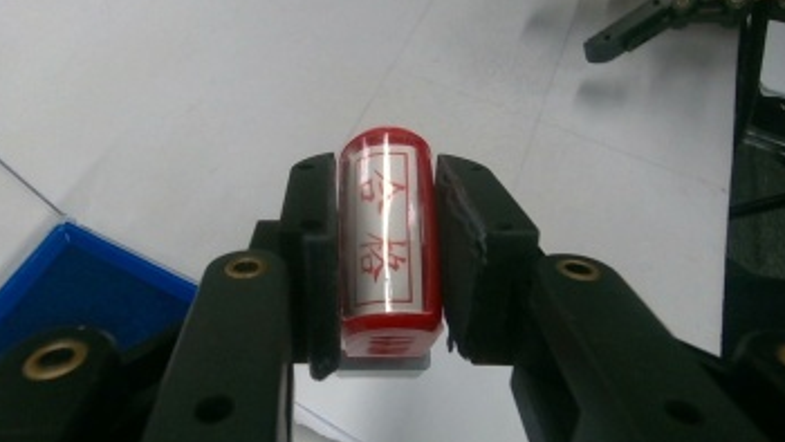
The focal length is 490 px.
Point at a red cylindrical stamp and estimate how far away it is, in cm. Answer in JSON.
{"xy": [389, 292], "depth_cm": 9.7}
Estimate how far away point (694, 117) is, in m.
0.289
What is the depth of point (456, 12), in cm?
32.4
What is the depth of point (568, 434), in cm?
7.0
